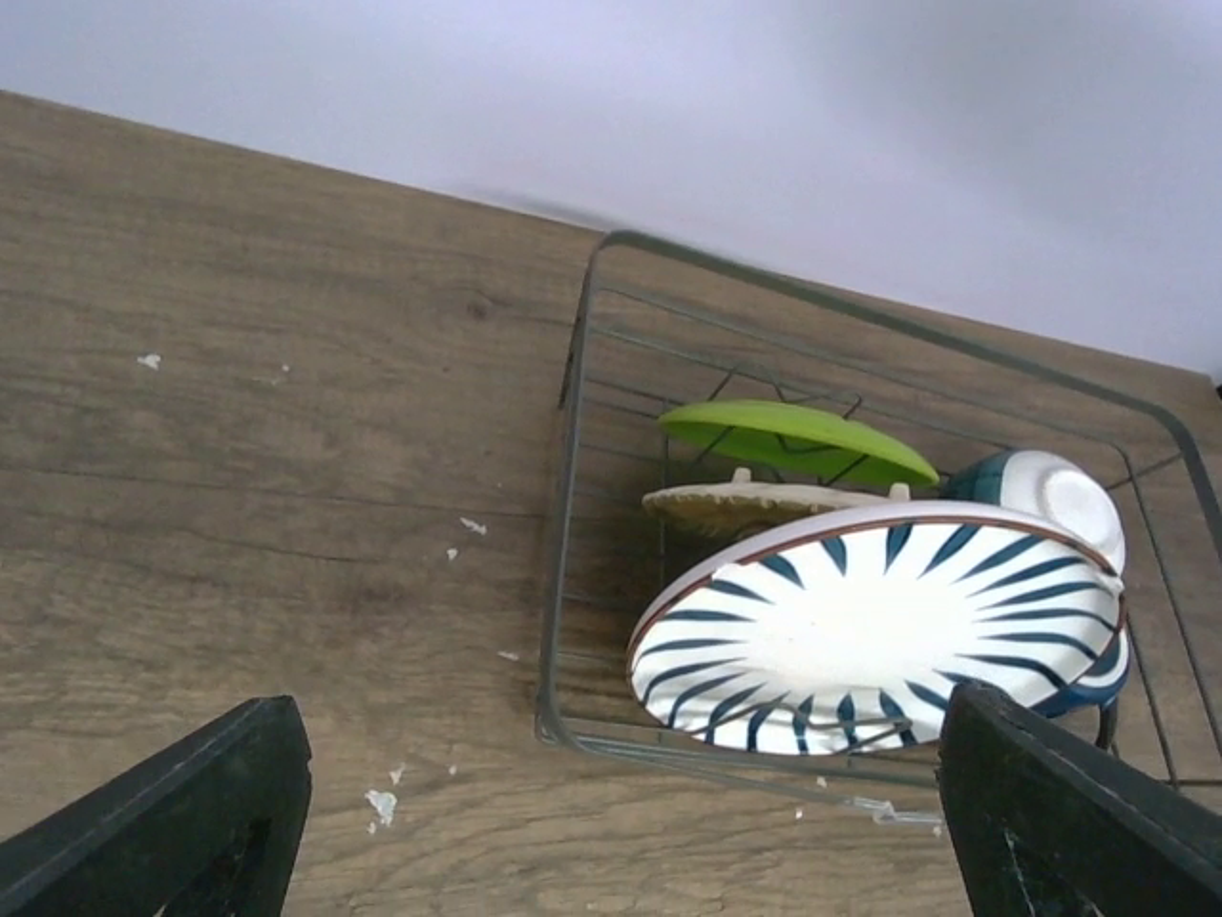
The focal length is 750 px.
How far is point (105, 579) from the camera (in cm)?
32.7
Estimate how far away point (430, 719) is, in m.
0.347
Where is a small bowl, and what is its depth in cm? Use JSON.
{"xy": [1033, 482], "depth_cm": 45.3}
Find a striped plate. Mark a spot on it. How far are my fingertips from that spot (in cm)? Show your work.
Where the fingertips would meet: at (623, 737), depth ≈ 9.5 cm
Striped plate: at (846, 619), depth ≈ 30.4 cm
Ahead = object depth − fingertip depth = 30.4 − 9.5 = 20.9 cm
Right of the fingertips ≈ 9.2 cm
Down from the fingertips ≈ 2.8 cm
Total distance = √(ahead² + right² + down²) = √(20.9² + 9.2² + 2.8²) = 23.0 cm
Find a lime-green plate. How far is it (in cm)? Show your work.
Location: (808, 440)
Edge pixels: (669, 410), (934, 468)
Apparent span = √((934 − 669)² + (468 − 410)²) = 271 px
Real span ≈ 13.3 cm
Depth = focal length × real span / apparent span = 750 × 13.3 / 271 = 36.8 cm
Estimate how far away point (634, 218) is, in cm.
52.2
